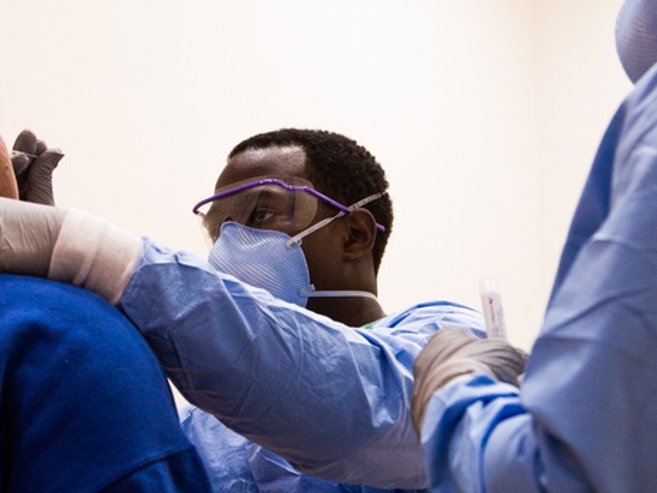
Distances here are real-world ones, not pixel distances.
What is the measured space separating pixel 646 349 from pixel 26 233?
0.68m

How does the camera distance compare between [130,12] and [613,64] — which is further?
[613,64]

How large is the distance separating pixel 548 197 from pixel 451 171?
0.57 metres

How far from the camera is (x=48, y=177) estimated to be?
4.94ft

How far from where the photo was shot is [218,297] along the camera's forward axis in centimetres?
132

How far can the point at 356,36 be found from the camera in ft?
11.5

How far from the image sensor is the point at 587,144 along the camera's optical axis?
407cm

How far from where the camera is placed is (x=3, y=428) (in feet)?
3.21

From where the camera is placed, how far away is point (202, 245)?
288 cm

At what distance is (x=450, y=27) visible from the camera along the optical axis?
3.87m

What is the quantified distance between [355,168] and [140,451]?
3.86 ft

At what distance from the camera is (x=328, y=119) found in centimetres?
334

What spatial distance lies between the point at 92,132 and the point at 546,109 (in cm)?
202

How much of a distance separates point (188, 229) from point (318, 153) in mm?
880

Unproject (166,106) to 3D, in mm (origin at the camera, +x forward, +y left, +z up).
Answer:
(2890, 401, 345)

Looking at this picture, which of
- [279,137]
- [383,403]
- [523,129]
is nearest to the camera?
[383,403]

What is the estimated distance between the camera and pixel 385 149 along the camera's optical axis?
352 cm

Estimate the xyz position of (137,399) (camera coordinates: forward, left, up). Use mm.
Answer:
(998, 164, -131)

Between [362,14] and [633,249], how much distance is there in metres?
2.88

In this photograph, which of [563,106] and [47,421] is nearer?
[47,421]

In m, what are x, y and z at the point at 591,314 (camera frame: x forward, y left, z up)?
(0.75, -0.17, -0.04)

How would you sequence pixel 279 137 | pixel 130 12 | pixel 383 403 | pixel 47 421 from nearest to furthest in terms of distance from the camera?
pixel 47 421
pixel 383 403
pixel 279 137
pixel 130 12

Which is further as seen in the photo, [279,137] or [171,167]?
[171,167]
